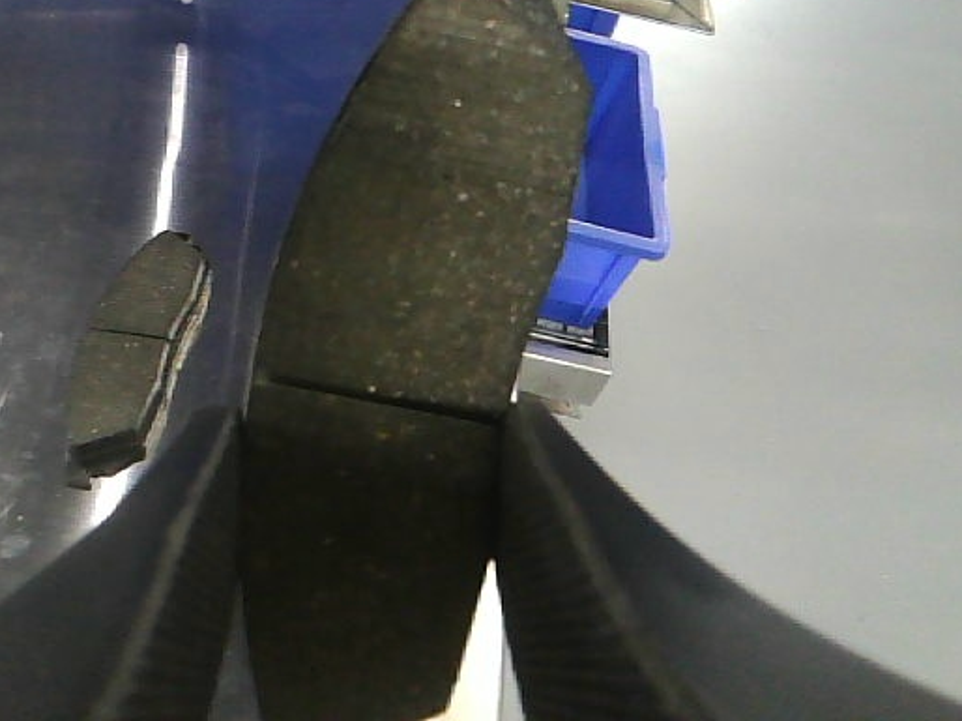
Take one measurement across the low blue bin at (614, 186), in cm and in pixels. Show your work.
Real size: about 35.1 cm
Edge pixels: (601, 312), (630, 48)
Size in pixels = sqrt((630 - 601)^2 + (312 - 48)^2) = 266 px
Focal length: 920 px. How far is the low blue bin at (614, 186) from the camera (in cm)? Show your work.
Distance from the camera = focal length * real size / size in pixels = 920 * 35.1 / 266 = 121.4 cm
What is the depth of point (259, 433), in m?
0.117
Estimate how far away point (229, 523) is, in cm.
11.1
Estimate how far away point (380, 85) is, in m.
0.119
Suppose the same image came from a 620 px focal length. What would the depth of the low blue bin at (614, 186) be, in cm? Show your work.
Distance from the camera = focal length * real size / size in pixels = 620 * 35.1 / 266 = 81.8 cm
